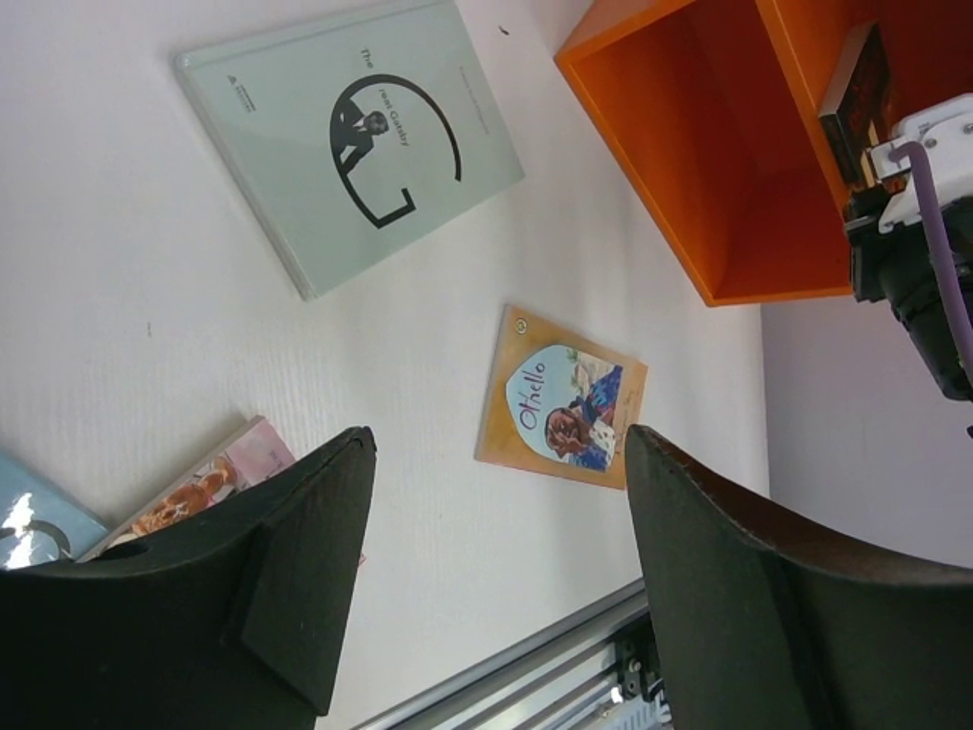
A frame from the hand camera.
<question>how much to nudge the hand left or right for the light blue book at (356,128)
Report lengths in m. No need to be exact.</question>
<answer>0.09 meters left.</answer>
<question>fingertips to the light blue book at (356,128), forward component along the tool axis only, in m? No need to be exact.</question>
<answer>Approx. 0.29 meters.</answer>
